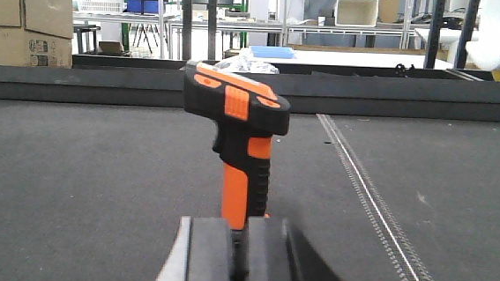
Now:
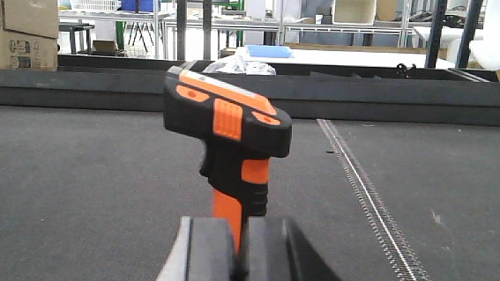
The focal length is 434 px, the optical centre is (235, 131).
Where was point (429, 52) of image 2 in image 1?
[428, 53]
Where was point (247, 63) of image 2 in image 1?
[251, 63]
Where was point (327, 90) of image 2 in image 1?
[329, 87]
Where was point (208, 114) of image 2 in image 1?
[221, 98]
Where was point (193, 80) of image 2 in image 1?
[208, 70]
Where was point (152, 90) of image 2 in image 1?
[160, 87]
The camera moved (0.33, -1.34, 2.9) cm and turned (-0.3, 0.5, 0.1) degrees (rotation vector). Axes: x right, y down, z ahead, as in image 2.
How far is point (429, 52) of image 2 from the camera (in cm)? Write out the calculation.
Match in image 1: (428, 53)
Lens distortion: small
With the camera's turn undone = (428, 53) rotated by (0.3, -0.5, -0.1) degrees = (424, 51)
Parallax in x = 424 - 429 = -5 px, too small to triangulate
Depth ≈ 196.6 cm
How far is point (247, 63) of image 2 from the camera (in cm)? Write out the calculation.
Match in image 1: (251, 63)
Lens distortion: small
With the camera's turn undone = (251, 63) rotated by (0.3, -0.5, -0.1) degrees = (247, 61)
Parallax in y = 61 - 63 = -2 px, too small to triangulate
Depth ≈ 171.2 cm
